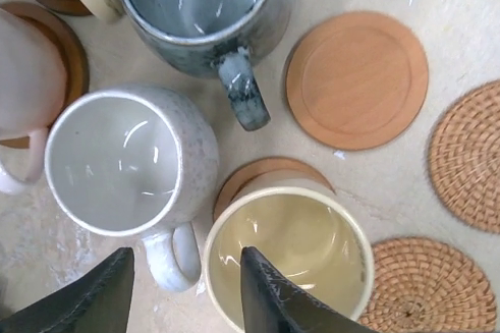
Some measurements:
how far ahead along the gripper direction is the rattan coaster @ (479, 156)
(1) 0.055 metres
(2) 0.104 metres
2
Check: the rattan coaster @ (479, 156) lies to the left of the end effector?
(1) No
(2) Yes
1
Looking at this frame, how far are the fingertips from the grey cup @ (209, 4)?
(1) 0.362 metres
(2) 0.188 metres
2
